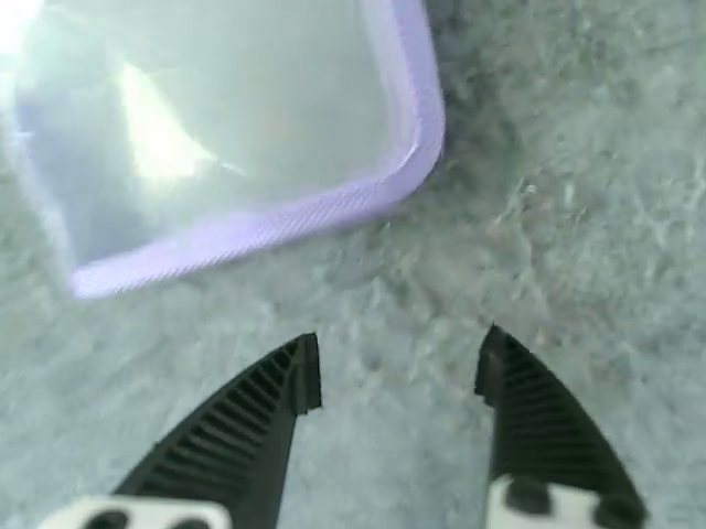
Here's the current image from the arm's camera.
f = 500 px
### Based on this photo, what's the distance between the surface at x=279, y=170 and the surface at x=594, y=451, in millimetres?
107 millimetres

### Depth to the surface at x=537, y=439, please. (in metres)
0.081 metres

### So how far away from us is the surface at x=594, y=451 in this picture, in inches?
3.1 inches

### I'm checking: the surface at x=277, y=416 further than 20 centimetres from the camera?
no

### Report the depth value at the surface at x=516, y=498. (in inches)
2.7 inches

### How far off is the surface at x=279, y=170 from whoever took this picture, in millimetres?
149 millimetres

